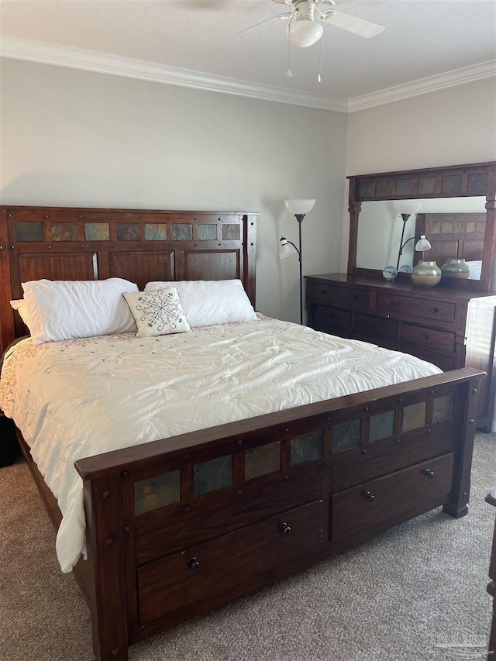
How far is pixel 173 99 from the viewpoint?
3732mm

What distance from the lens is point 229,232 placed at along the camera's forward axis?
4.03 metres

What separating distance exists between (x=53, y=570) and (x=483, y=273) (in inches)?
128

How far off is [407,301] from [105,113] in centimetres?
255

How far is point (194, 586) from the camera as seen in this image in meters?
1.77

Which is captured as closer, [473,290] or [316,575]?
[316,575]

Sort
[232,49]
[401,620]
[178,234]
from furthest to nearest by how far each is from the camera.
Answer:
1. [178,234]
2. [232,49]
3. [401,620]

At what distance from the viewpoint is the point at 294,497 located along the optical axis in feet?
6.49

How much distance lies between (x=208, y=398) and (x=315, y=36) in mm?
1530

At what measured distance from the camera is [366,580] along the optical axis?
2.09 meters

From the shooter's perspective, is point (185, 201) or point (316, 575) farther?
point (185, 201)

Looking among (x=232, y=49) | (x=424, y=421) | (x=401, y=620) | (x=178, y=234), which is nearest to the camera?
(x=401, y=620)

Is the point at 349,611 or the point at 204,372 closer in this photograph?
the point at 349,611

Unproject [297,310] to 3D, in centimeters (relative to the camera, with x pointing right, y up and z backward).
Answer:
(46, 19, -468)

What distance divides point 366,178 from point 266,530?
3.39 meters

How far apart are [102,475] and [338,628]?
1.08 metres

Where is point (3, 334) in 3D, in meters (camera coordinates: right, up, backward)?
(-1.60, -0.03, -3.25)

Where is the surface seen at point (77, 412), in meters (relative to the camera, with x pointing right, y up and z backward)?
(-0.66, -0.32, -1.92)

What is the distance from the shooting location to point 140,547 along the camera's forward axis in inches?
64.4

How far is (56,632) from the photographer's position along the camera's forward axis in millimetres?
1821

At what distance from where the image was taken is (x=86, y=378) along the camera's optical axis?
223 centimetres

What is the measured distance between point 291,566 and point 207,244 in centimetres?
256

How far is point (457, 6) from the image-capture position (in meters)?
2.55
